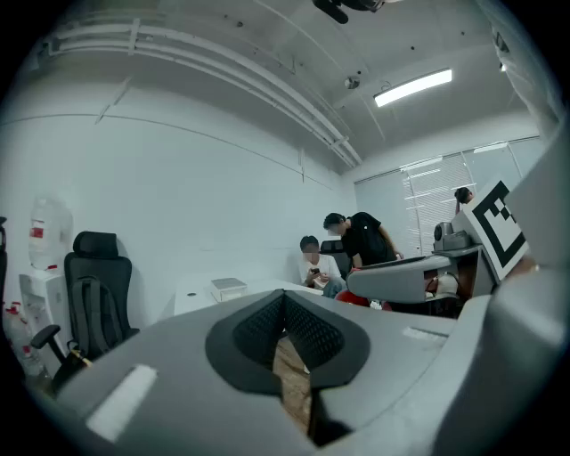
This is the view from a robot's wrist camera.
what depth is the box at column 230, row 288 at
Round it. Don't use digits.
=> seventy-six centimetres
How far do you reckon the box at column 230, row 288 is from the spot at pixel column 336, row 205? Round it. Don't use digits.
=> two hundred forty-nine centimetres
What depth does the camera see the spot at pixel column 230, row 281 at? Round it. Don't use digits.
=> eighty-nine centimetres
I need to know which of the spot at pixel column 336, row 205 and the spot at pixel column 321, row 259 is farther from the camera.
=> the spot at pixel column 336, row 205
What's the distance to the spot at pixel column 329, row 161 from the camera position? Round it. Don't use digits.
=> two hundred eighty-four centimetres
